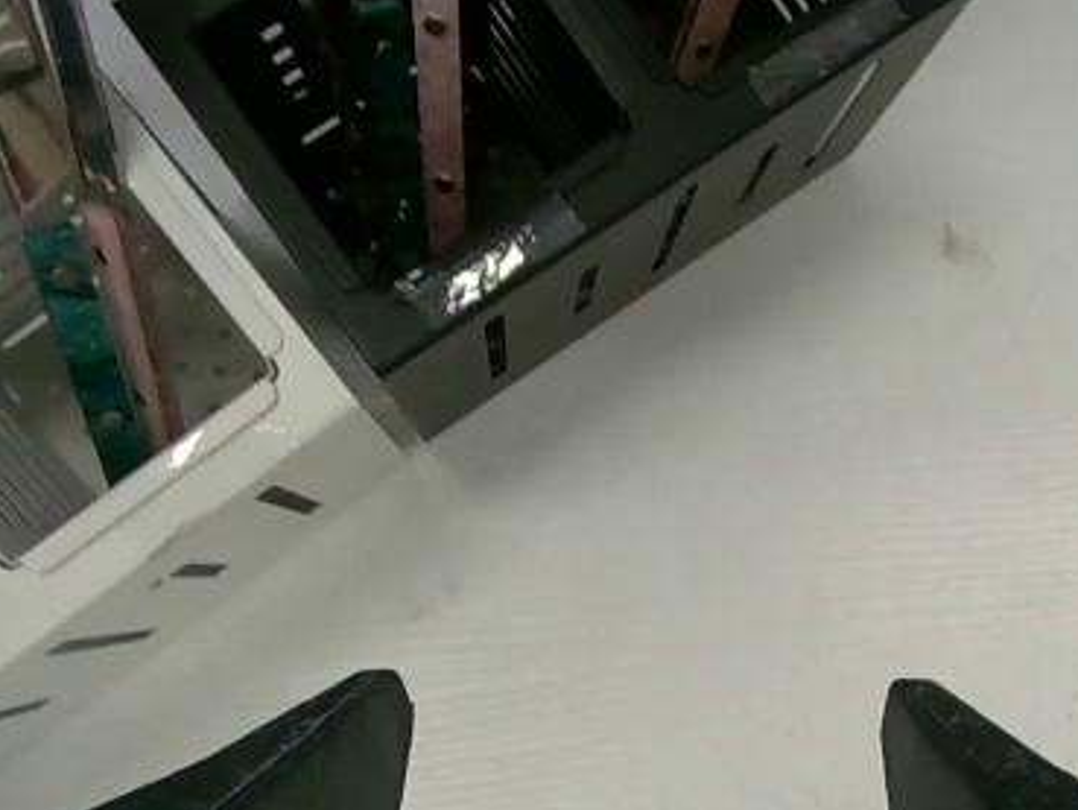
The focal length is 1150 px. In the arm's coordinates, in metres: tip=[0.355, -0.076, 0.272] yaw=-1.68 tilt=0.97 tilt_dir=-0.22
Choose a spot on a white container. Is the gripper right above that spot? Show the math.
White container: at (27, 478)
Going straight down, the gripper lands at: (555, 674)
Offset right in the image: about -0.147 m
Offset up in the image: about 0.052 m
Image right, in the arm's axes = (cos(yaw), sin(yaw)) = (cos(-1.68), sin(-1.68)) = (-0.109, -0.994)
Image up, in the arm's axes = (-sin(yaw), cos(yaw)) = (0.994, -0.109)
Move = offset right * image right + offset up * image up = -0.147 * (-0.109, -0.994) + 0.052 * (0.994, -0.109) = (0.068, 0.140) m
Target = tip + move = (0.355, -0.076) + (0.068, 0.140) = (0.423, 0.064) m
Distance to move = sqrt(0.068^2 + 0.140^2) = 0.156 m
Lined up (within 0.02 m)? 0.156 >= 0.02, so no
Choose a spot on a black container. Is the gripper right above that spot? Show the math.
Black container: at (600, 127)
Going straight down, the gripper lands at: (555, 674)
Offset right in the image: about 0.003 m
Offset up in the image: about 0.143 m
Image right, in the arm's axes = (cos(yaw), sin(yaw)) = (cos(-1.68), sin(-1.68)) = (-0.109, -0.994)
Image up, in the arm's axes = (-sin(yaw), cos(yaw)) = (0.994, -0.109)
Move = offset right * image right + offset up * image up = 0.003 * (-0.109, -0.994) + 0.143 * (0.994, -0.109) = (0.142, -0.019) m
Target = tip + move = (0.355, -0.076) + (0.142, -0.019) = (0.497, -0.095) m
Distance to move = sqrt(0.142^2 + (-0.019)^2) = 0.143 m
Lined up (within 0.02 m)? 0.143 >= 0.02, so no
